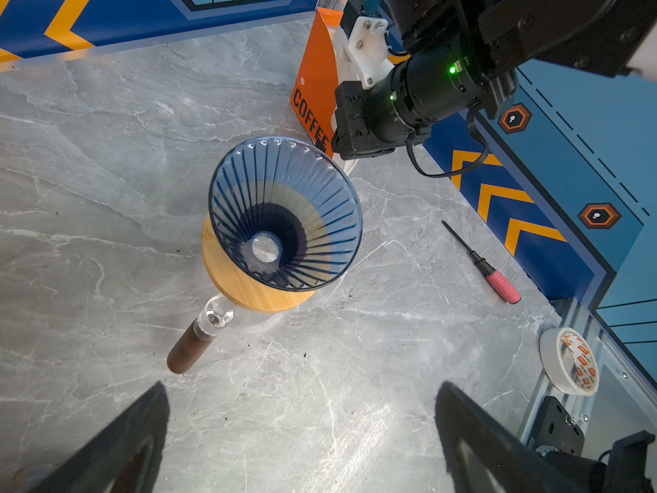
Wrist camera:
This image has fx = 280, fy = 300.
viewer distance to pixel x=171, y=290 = 11 in.
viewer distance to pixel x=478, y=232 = 20 in.
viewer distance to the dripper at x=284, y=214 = 8 in.
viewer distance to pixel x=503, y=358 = 17 in.
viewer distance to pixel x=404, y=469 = 13 in.
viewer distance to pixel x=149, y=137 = 13 in.
